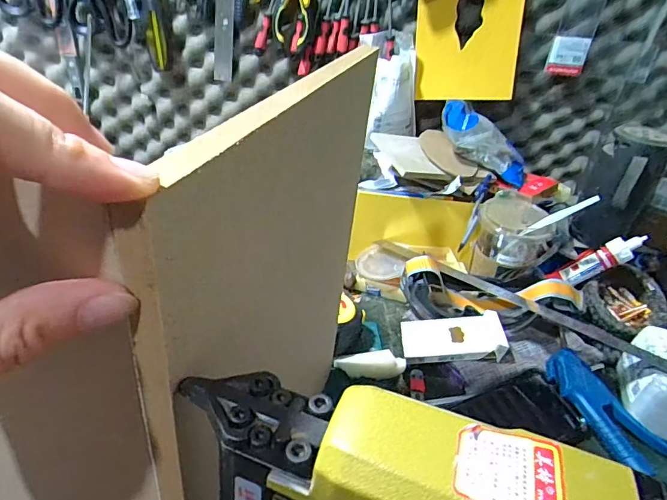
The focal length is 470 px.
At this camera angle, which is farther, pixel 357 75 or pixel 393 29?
pixel 393 29

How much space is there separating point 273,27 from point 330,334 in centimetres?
43.7

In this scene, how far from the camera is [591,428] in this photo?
0.474 meters

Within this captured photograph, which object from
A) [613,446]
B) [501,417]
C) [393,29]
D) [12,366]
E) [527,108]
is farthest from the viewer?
[527,108]

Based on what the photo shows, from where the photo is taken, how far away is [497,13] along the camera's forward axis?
2.044ft

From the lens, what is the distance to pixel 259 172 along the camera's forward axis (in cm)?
41.2

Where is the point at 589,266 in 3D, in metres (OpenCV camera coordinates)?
(0.328, 0.021, 0.602)

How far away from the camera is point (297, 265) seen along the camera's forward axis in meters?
0.446

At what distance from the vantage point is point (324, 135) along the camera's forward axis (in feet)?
1.261

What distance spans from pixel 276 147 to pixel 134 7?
1.332 feet

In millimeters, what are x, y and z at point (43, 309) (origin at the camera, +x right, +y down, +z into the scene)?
(-77, 16, 124)

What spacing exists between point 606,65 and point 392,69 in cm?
31.6

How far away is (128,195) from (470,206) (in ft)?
1.862

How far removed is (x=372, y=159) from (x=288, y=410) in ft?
1.759

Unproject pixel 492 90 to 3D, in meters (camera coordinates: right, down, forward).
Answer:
(0.225, -0.226, 0.664)

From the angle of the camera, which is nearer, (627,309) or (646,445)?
(646,445)

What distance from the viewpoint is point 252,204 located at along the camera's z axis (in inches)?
16.67

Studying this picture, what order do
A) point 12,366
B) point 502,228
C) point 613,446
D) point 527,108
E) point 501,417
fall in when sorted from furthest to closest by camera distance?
point 527,108, point 502,228, point 501,417, point 613,446, point 12,366

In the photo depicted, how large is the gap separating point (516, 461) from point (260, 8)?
2.166 feet

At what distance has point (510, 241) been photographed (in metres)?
0.594

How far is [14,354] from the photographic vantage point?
0.389 feet

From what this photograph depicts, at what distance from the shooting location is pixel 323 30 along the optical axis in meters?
0.655
